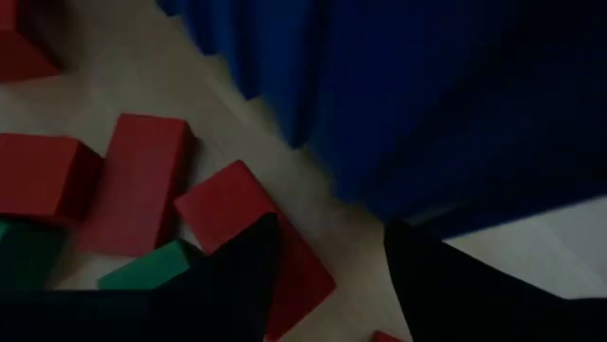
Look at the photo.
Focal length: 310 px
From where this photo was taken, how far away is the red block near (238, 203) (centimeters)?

11.3 centimeters

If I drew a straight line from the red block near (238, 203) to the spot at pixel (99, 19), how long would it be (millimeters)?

145 millimeters

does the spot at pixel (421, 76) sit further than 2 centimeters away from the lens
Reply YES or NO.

YES

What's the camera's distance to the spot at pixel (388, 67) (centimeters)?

6.4 centimeters

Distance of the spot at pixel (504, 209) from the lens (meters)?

0.080 meters

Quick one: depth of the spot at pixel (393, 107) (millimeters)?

72 millimeters

